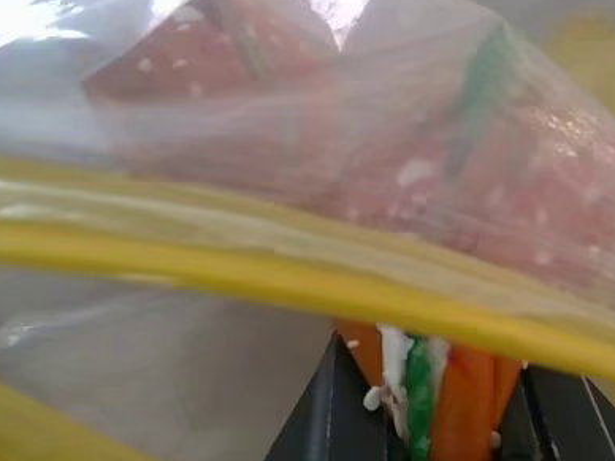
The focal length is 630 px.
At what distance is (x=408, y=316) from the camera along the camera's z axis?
0.07 metres

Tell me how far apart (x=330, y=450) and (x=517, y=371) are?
25mm

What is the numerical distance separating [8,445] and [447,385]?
0.08m

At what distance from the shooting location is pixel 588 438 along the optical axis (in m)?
0.07

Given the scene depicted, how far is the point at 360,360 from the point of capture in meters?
0.07

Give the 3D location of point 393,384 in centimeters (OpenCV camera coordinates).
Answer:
(1.0, 1.7, 6.9)

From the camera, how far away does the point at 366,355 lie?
0.07 meters

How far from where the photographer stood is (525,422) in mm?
68

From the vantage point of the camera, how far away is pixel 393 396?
0.07 meters

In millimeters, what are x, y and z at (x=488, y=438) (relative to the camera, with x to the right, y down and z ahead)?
(20, 23, 67)

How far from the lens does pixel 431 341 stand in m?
0.07

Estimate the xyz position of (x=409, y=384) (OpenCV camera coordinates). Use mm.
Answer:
(12, 17, 69)

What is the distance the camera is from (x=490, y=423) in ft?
0.22

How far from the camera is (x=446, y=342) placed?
69 millimetres
